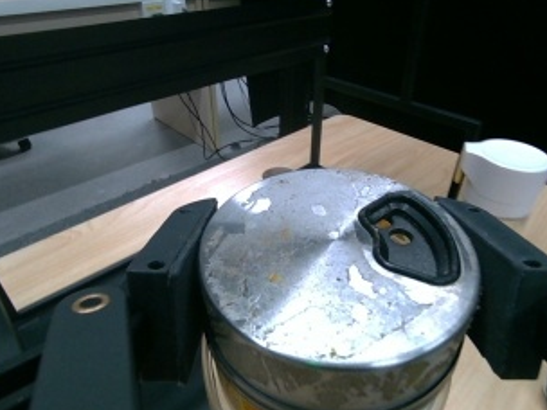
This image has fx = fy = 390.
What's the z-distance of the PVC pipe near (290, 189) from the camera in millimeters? I don't see a PVC pipe.
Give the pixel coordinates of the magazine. I can't spot any magazine.
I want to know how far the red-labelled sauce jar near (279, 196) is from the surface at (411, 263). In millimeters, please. I can't spot any red-labelled sauce jar.
